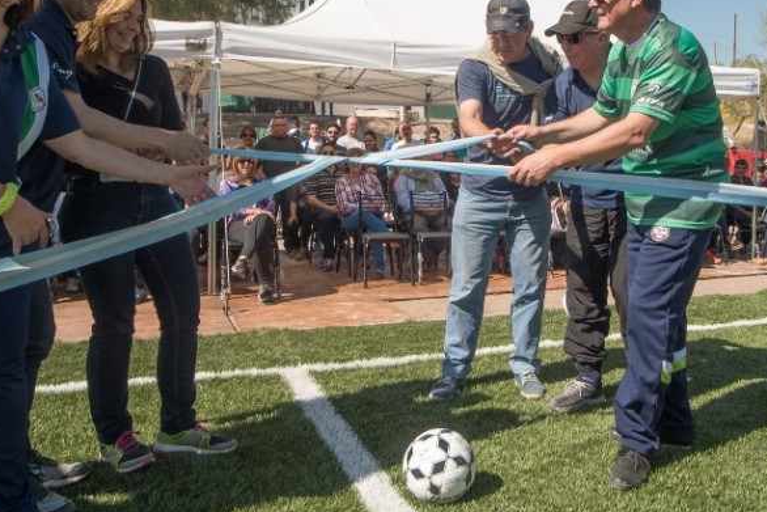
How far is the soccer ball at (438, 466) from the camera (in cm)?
318.6
